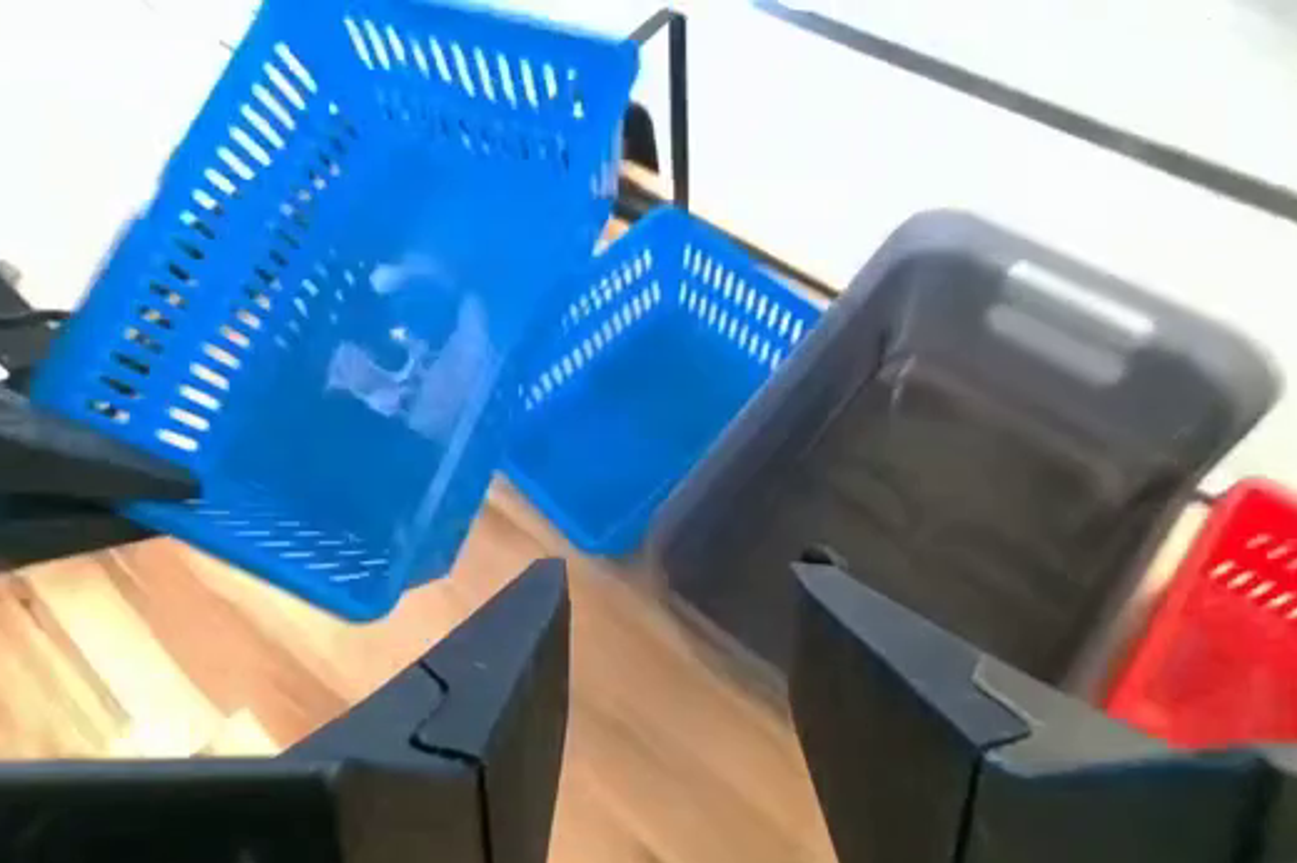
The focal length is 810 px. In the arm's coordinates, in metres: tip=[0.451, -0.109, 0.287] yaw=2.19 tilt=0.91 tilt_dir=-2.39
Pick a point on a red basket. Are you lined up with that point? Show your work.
Red basket: pixel (1265, 622)
Where the gripper would land if it went straight down: (736, 830)
Offset right in the image ~ 0.221 m
Offset up in the image ~ 0.069 m
Image right, in the arm's axes = (cos(yaw), sin(yaw)) = (cos(2.19), sin(2.19)) = (-0.580, 0.814)
Image up, in the arm's axes = (-sin(yaw), cos(yaw)) = (-0.814, -0.580)
Move = offset right * image right + offset up * image up = 0.221 * (-0.580, 0.814) + 0.069 * (-0.814, -0.580) = (-0.184, 0.140) m
New position = tip + move = (0.451, -0.109) + (-0.184, 0.140) = (0.267, 0.031) m
Length of the move = sqrt((-0.184)**2 + 0.140**2) = 0.231 m
Lined up (within 0.02 m)? 0.231 >= 0.02, so no
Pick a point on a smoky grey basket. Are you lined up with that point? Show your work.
Smoky grey basket: pixel (964, 427)
Where the gripper would land if it went straight down: (736, 830)
Offset right in the image ~ 0.130 m
Offset up in the image ~ 0.182 m
Image right, in the arm's axes = (cos(yaw), sin(yaw)) = (cos(2.19), sin(2.19)) = (-0.580, 0.814)
Image up, in the arm's axes = (-sin(yaw), cos(yaw)) = (-0.814, -0.580)
Move = offset right * image right + offset up * image up = 0.130 * (-0.580, 0.814) + 0.182 * (-0.814, -0.580) = (-0.224, 0.000) m
New position = tip + move = (0.451, -0.109) + (-0.224, 0.000) = (0.227, -0.109) m
Length of the move = sqrt((-0.224)**2 + 0.000**2) = 0.224 m
Lined up (within 0.02 m)? 0.224 >= 0.02, so no
